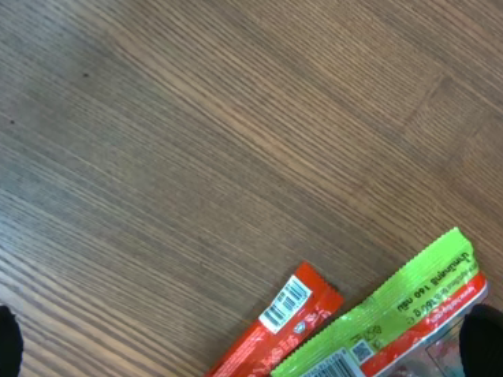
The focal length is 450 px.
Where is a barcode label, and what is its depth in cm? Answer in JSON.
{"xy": [291, 297], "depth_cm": 25.7}
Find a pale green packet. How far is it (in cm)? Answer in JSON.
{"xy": [408, 316], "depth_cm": 27.3}
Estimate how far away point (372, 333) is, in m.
0.271
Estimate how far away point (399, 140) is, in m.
0.257
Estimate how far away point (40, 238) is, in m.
0.243
